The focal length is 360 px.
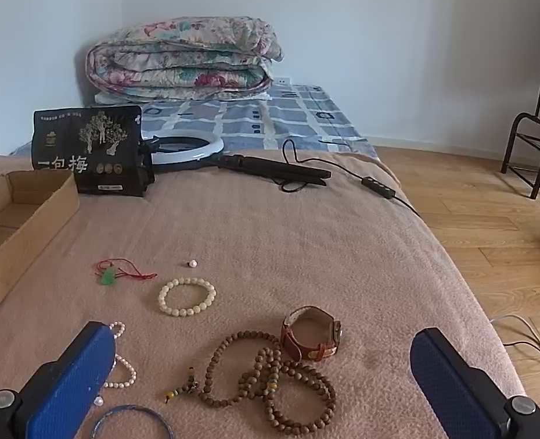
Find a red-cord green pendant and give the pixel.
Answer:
(108,278)

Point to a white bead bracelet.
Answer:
[186,297]

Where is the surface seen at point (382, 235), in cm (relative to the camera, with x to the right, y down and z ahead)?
(16.2, 2.3, 49.8)

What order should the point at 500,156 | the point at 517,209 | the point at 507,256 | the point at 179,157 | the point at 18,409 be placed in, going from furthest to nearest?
the point at 500,156
the point at 517,209
the point at 507,256
the point at 179,157
the point at 18,409

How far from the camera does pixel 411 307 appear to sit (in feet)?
1.230

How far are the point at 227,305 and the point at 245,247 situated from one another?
0.107 m

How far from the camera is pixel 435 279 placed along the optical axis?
417mm

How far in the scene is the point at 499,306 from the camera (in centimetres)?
82.1

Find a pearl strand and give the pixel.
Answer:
(119,361)

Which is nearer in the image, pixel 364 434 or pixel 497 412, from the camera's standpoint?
pixel 497 412

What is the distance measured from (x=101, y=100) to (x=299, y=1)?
3.362 feet

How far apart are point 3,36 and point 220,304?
0.955m

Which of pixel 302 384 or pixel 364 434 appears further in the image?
pixel 302 384

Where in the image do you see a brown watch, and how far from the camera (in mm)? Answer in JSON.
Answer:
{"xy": [312, 335], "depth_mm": 340}

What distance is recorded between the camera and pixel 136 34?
3.656 feet

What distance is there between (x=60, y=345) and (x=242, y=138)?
689 millimetres

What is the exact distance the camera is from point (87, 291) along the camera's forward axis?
0.367 m

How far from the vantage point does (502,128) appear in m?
1.802

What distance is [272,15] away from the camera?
60.16 inches

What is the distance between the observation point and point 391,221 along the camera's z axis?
21.26 inches

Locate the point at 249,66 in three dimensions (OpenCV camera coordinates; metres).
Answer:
(-0.070, -0.557, 1.222)

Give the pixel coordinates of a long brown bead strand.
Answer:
[274, 381]

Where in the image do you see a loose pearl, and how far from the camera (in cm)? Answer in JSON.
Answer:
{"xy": [192, 263], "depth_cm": 41.8}
